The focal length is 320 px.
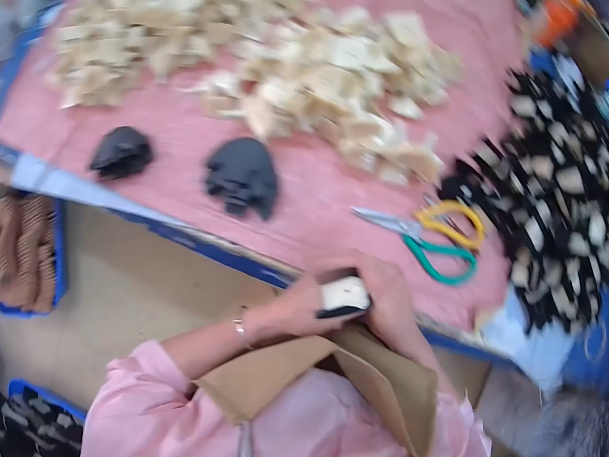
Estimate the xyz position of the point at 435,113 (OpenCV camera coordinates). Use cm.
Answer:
(20.4, -17.4, 43.3)

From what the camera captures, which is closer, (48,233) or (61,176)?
(61,176)

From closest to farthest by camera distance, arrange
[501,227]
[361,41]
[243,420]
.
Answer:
1. [243,420]
2. [361,41]
3. [501,227]

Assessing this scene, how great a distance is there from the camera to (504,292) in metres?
0.394

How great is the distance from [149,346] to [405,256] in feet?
1.143

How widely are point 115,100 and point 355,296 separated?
47.4 centimetres

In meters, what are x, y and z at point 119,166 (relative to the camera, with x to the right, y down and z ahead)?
(-0.259, -0.093, 0.391)

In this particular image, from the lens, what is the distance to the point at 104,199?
1.365 feet

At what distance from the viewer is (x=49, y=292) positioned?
0.852 metres

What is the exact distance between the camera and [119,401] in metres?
0.234

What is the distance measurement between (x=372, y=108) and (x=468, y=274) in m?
0.257

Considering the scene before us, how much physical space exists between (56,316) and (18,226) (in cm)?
44.2

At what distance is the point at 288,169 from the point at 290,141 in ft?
0.140

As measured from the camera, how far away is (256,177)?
380mm

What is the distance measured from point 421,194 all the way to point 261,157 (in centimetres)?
22.0

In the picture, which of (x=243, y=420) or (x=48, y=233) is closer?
(x=243, y=420)

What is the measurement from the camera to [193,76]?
44.3 centimetres

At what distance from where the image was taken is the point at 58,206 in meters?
0.910

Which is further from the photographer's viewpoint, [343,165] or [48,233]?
[48,233]

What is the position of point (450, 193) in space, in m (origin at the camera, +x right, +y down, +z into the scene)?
(0.209, -0.051, 0.417)

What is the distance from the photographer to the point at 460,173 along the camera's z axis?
415 millimetres

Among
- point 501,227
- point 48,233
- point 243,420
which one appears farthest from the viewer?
point 48,233

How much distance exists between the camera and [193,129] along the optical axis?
1.438 ft
